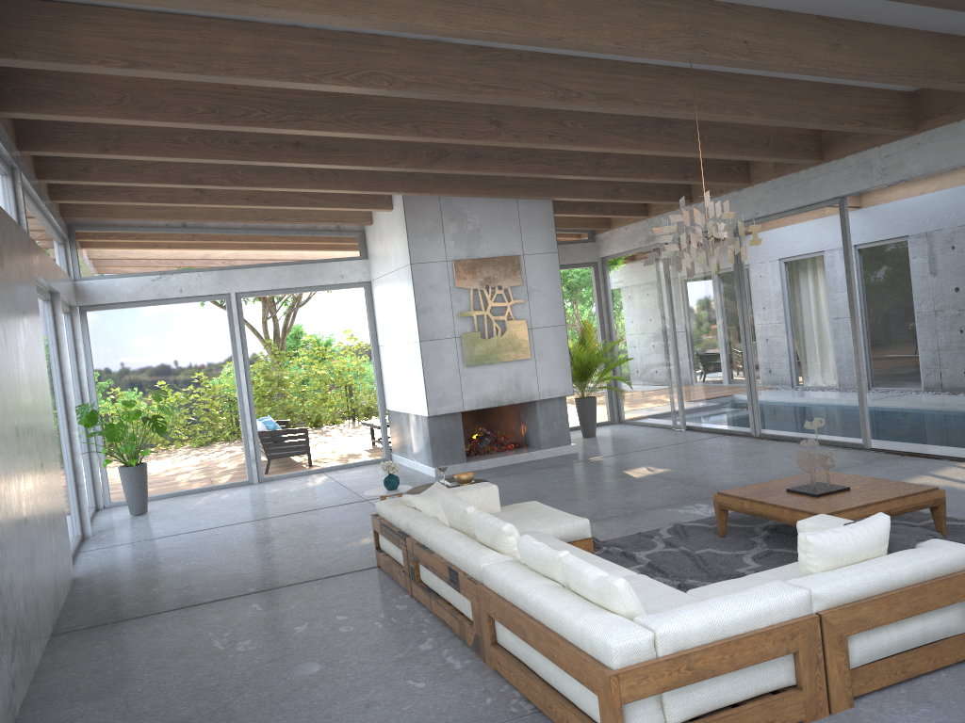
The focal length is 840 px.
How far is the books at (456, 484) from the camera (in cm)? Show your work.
Edge pixels: (438, 481), (473, 482)
True span ≈ 31.2 cm
Span in pixels = √((473 − 438)² + (482 − 481)²) = 35 px
Distance from the camera = focal length × true span ÷ span in pixels = 840 × 31.2 ÷ 35 = 748.8 cm
